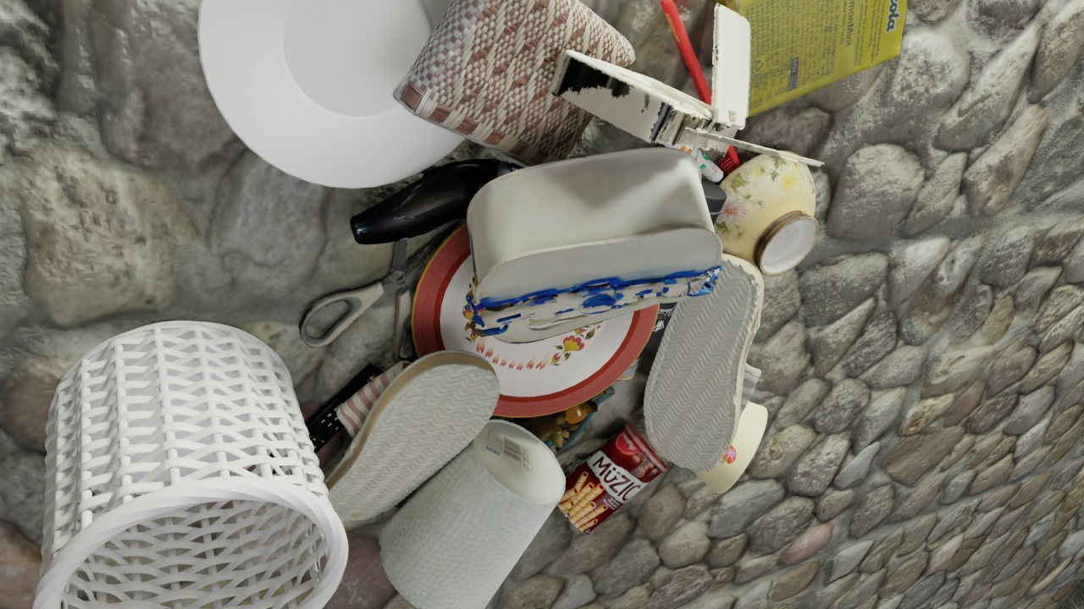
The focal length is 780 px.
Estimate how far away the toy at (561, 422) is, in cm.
80.3
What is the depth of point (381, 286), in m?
0.654
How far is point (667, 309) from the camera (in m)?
0.728
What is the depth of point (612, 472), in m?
0.865
